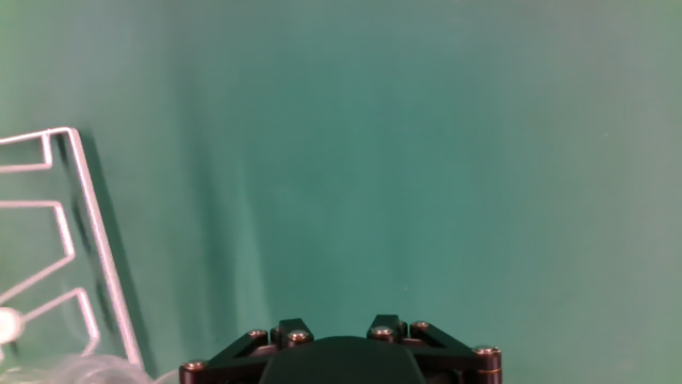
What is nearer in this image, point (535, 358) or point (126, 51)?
point (126, 51)

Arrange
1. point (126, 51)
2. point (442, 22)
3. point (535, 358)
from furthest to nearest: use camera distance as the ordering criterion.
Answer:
point (535, 358) → point (442, 22) → point (126, 51)

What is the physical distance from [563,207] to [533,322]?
116 mm

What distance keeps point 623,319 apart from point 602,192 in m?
0.13

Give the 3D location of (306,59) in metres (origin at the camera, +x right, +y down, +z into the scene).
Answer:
(-0.034, -0.122, 0.420)

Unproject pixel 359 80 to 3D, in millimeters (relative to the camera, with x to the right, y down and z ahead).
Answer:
(13, -105, 428)

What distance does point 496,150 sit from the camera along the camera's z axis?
45.0cm

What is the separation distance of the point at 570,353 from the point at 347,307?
0.23 metres

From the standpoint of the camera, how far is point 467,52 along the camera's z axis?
438 millimetres

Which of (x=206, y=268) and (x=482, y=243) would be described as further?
(x=482, y=243)

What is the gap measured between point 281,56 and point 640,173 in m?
0.36

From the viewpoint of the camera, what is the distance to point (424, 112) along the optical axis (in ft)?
1.44

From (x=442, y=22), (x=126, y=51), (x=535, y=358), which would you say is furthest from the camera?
(x=535, y=358)

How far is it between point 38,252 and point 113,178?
0.287 ft

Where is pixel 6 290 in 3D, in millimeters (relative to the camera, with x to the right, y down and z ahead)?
(-285, 77, 405)

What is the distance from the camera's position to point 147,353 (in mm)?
426

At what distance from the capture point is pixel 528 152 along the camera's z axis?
0.46 metres

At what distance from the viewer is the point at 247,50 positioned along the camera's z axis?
1.355ft

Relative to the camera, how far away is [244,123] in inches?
16.47

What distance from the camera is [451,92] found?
0.44 meters

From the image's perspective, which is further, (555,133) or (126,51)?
(555,133)

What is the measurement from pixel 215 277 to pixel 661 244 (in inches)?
17.11

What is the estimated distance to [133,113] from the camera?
406 mm
